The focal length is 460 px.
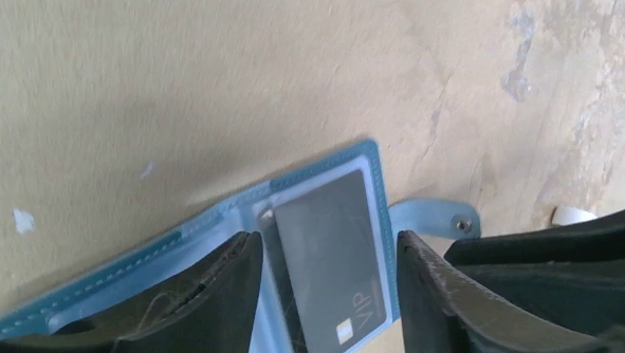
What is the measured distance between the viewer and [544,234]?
0.653ft

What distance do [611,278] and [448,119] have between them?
12.0cm

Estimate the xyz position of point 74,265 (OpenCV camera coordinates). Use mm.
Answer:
(-75, 28, 151)

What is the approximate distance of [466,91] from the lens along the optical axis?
10.04 inches

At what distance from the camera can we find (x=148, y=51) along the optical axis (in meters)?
0.15

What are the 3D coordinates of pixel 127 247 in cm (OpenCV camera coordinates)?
(-6.2, 2.4, 16.0)

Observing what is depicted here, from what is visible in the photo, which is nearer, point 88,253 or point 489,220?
point 88,253

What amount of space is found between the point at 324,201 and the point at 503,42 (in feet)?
0.53

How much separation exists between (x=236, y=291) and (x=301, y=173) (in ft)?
0.28

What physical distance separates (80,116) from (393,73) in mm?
136

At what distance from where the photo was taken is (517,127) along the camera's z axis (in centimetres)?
29.6

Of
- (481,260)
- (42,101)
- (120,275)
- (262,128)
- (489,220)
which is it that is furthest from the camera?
(489,220)

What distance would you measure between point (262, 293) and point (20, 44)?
0.387 ft

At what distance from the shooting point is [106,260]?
0.514 ft

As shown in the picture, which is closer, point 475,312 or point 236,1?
point 475,312

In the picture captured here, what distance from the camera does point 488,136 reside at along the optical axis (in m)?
0.28

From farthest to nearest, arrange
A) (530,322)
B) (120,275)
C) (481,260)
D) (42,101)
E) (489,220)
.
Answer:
(489,220)
(481,260)
(120,275)
(42,101)
(530,322)

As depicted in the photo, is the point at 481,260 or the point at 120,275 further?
the point at 481,260

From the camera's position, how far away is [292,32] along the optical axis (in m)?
0.18

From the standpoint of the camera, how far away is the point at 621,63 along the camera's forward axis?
0.38 meters

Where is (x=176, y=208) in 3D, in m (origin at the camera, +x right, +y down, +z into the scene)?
(-0.048, 0.011, 0.167)

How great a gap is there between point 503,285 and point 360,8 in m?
0.13

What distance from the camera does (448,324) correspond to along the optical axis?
0.08 m
